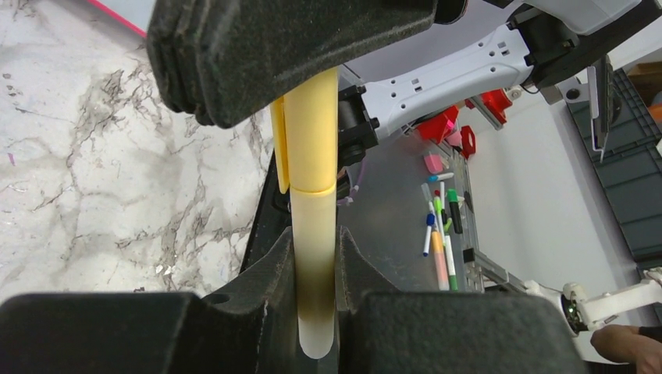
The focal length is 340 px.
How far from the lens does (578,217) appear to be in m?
2.09

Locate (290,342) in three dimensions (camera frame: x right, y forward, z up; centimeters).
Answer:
(-1.3, 9.5, -4.3)

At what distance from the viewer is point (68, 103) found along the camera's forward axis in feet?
1.09

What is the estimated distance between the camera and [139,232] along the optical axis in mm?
335

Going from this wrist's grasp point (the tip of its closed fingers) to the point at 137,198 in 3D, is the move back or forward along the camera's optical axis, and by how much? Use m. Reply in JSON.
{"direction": "forward", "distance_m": 0.196}

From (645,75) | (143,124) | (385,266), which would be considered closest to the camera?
(143,124)

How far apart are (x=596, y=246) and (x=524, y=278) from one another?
434 millimetres

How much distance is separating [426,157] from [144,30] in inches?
24.56

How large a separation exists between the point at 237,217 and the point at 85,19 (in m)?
0.28

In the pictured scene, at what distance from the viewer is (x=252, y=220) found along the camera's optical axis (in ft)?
1.41

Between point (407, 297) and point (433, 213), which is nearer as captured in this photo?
point (407, 297)

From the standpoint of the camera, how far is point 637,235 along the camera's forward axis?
1.80 m

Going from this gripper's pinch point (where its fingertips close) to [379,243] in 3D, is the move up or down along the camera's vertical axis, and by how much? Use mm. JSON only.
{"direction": "down", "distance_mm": 71}

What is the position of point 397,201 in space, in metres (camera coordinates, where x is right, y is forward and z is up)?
(0.125, 0.668, -0.021)

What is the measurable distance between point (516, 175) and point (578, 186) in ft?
1.36

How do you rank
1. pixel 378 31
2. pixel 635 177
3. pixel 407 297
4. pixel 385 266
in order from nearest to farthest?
pixel 407 297 < pixel 378 31 < pixel 385 266 < pixel 635 177

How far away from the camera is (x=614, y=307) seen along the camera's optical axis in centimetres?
80.5

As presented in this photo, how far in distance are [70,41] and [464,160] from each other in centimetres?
92.8

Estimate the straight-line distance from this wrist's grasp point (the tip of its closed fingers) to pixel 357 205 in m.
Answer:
0.43

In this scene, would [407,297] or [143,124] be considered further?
[143,124]

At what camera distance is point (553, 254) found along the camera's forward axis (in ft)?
6.87

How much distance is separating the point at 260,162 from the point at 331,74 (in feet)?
1.32

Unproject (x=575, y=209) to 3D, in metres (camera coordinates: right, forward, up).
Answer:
(1.527, 2.118, -0.121)

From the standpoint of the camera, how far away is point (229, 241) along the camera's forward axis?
1.307 ft

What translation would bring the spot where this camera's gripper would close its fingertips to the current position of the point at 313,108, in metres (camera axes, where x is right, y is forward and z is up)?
(0.002, -0.065, 0.039)

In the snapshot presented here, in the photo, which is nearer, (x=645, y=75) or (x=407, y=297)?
(x=407, y=297)

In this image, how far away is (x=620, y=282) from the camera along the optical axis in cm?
180.7
